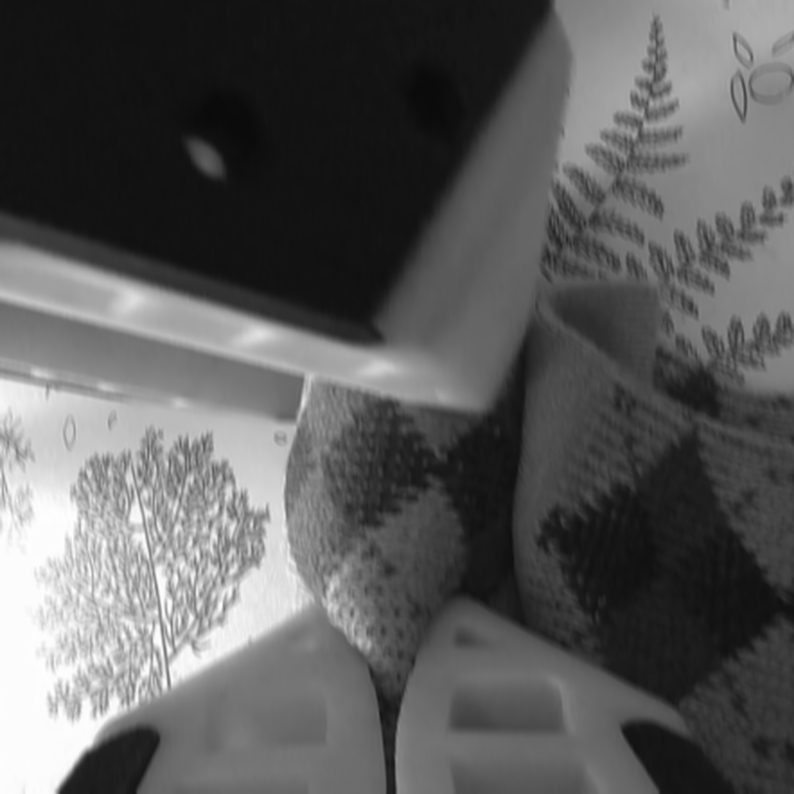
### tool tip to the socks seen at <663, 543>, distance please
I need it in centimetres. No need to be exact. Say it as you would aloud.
four centimetres

